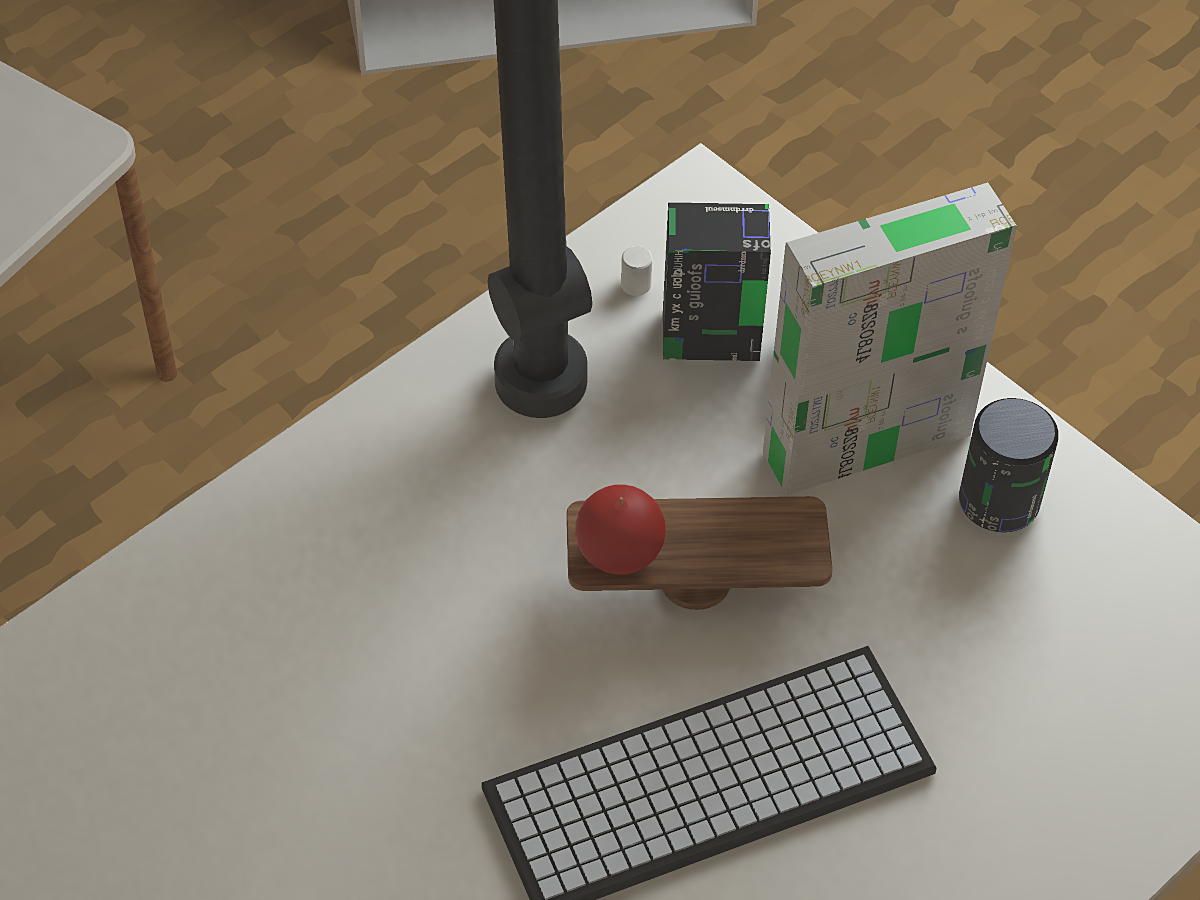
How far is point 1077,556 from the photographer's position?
7.151 feet

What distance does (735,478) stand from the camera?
222.7cm

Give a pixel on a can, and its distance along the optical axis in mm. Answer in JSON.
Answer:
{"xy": [1008, 464], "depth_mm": 2109}

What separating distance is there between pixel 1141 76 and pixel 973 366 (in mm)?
1768

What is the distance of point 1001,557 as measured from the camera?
217.8 cm

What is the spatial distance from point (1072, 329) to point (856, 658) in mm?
1498

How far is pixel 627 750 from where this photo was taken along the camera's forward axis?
203.8cm

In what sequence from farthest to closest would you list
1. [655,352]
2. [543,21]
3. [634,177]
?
1. [634,177]
2. [655,352]
3. [543,21]

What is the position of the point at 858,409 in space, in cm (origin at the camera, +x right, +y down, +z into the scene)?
(22.8, -3.6, 214.9)

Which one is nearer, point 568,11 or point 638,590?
point 638,590

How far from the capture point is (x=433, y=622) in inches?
83.86

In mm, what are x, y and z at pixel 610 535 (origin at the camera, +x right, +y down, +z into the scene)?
(9, 72, 2035)

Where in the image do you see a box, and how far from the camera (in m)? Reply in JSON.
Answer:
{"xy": [884, 336], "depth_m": 2.076}

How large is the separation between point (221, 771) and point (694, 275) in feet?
2.01

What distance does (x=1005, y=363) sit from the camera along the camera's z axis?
3.44m

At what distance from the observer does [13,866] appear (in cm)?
198.5

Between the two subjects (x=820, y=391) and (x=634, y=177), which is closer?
(x=820, y=391)

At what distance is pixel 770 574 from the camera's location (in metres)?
2.09

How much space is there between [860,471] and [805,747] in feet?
1.00
